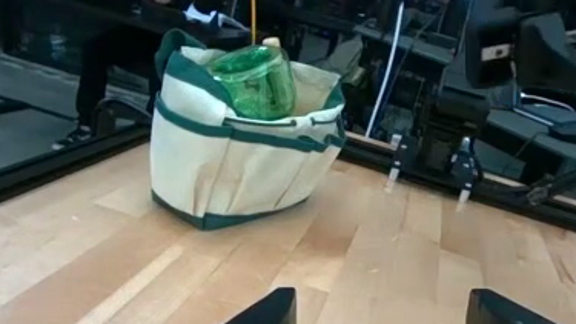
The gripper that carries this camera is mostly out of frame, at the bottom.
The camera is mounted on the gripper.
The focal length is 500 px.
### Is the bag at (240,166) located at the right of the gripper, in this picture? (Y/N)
N

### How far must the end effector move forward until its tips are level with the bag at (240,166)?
34.2 cm

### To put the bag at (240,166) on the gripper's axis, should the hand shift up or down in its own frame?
down

